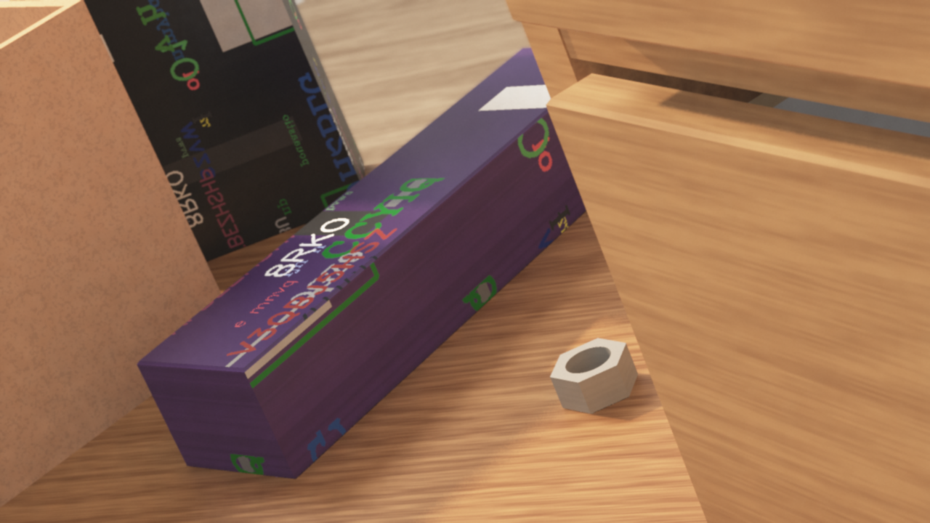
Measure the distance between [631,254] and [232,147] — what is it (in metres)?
0.367

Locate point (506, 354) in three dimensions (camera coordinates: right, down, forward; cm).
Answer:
(1.2, 2.6, 63.1)

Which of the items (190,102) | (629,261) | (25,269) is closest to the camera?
(629,261)

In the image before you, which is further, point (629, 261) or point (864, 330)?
point (629, 261)

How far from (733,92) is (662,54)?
0.176 feet

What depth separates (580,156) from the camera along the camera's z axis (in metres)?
0.414

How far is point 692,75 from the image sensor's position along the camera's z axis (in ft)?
1.278

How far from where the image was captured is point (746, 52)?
34.8cm

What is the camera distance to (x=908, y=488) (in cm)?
37.7

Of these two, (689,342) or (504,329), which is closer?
(689,342)

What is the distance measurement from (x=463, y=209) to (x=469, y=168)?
1.5 cm

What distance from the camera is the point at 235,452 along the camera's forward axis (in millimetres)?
621

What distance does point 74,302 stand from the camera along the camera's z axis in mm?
676

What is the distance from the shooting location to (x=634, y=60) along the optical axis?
1.325 feet

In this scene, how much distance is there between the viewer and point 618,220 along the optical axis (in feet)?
1.361

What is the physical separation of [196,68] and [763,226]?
16.17 inches

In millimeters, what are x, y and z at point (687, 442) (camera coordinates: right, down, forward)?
(44, 36, 440)

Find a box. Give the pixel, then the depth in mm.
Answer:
(369, 285), 629 mm
